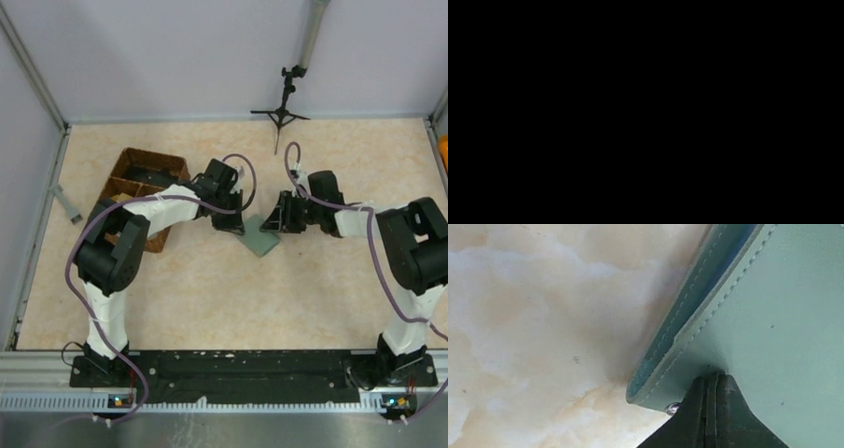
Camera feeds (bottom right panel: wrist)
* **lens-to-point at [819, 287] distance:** 13.4 cm
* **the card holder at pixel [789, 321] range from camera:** 13.9 cm
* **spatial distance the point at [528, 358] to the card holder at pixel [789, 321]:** 7.9 cm
